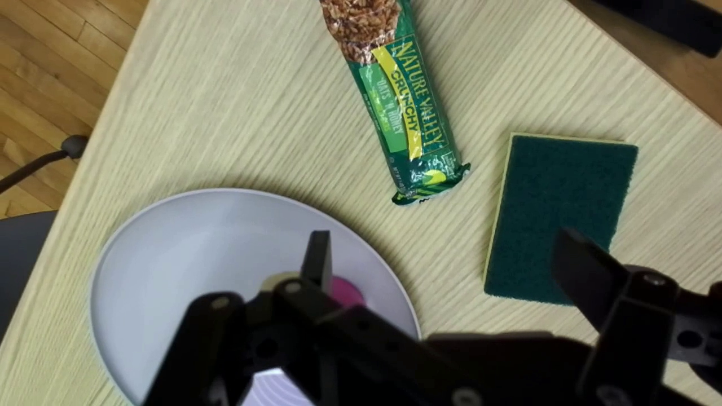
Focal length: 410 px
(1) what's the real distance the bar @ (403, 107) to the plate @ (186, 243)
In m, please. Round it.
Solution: 0.19
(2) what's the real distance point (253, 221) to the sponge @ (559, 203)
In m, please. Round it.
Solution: 0.20
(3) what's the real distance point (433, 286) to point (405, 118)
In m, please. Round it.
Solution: 0.13
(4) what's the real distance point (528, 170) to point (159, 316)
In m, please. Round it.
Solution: 0.30
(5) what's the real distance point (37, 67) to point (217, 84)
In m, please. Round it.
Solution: 1.14
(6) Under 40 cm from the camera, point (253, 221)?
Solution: yep
